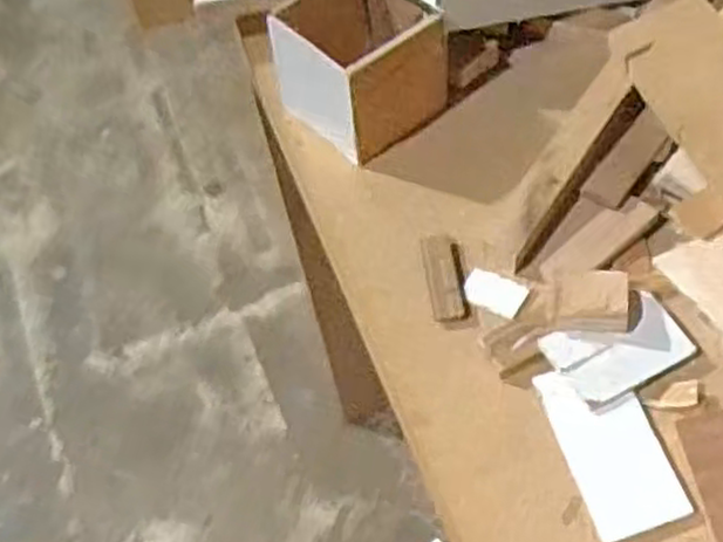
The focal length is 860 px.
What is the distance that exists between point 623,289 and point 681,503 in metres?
0.121

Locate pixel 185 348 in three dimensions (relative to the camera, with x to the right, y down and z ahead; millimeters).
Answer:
(-301, 134, 1528)

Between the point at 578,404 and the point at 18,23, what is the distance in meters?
1.820

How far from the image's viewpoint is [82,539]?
4.487ft

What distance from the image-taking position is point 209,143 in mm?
1789

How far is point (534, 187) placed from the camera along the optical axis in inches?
21.58

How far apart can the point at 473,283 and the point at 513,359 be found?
0.061 meters

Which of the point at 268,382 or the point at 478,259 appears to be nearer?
the point at 478,259

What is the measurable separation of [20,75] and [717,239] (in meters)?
1.701

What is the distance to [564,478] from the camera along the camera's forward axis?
453 millimetres

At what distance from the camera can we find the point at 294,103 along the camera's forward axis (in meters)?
0.603

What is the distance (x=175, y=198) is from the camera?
1.712m

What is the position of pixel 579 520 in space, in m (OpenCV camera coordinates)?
(0.113, 0.130, 0.439)

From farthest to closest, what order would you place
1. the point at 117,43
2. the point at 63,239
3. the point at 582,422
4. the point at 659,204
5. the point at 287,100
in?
the point at 117,43, the point at 63,239, the point at 287,100, the point at 659,204, the point at 582,422

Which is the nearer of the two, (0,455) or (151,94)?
(0,455)

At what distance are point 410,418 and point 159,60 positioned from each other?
1.564 m

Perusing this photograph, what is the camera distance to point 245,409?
1.451m

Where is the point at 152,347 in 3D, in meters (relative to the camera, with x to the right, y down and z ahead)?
(-0.357, 0.132, 1.532)

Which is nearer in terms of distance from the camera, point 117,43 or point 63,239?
point 63,239

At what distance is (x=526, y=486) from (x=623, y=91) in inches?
11.09

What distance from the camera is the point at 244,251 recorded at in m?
1.635

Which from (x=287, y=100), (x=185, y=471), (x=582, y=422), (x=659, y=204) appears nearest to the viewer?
(x=582, y=422)

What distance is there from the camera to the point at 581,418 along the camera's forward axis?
467 millimetres
